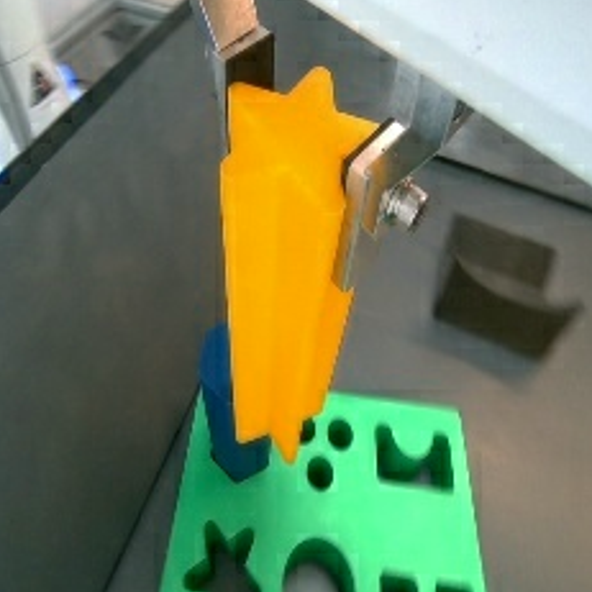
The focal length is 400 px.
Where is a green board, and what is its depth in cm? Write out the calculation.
Location: (378, 495)
Edge pixels: (180, 504), (470, 504)
Size in the image = 470 - 180 = 290 px
Physical size ≈ 22.7 cm
Depth = focal length × physical size / size in the image = 400 × 22.7 / 290 = 31.3 cm
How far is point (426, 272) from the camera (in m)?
0.495
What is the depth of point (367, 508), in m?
0.312
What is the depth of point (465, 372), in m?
0.428
